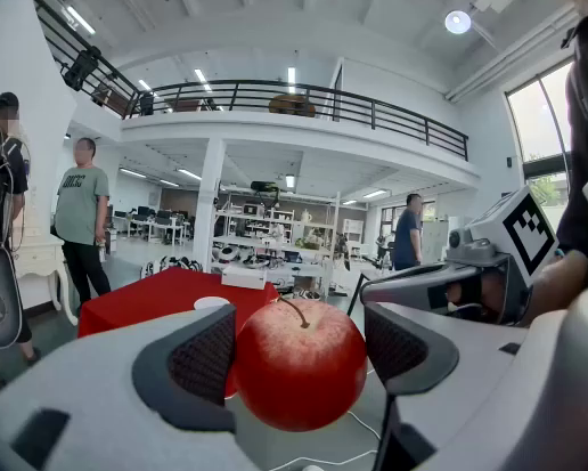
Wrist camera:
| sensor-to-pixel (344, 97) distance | 270 centimeters |
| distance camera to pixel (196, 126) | 241 centimeters |
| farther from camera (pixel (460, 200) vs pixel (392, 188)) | pixel (392, 188) |
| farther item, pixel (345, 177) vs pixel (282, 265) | pixel (345, 177) |
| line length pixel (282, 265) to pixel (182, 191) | 636 centimeters |
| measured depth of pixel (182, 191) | 665 centimeters |
